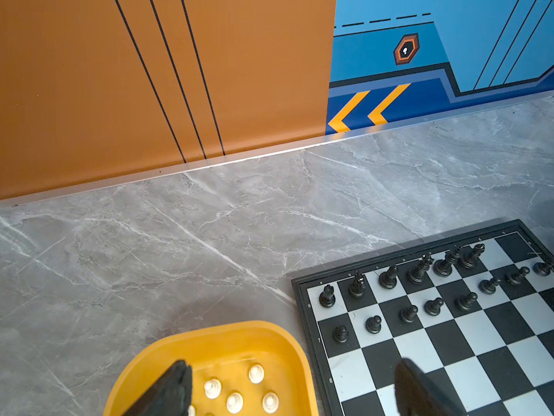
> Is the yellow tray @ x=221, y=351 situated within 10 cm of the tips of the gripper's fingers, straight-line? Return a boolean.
false
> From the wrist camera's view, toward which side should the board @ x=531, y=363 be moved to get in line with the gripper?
left
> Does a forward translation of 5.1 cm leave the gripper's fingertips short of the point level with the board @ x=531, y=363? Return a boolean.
true
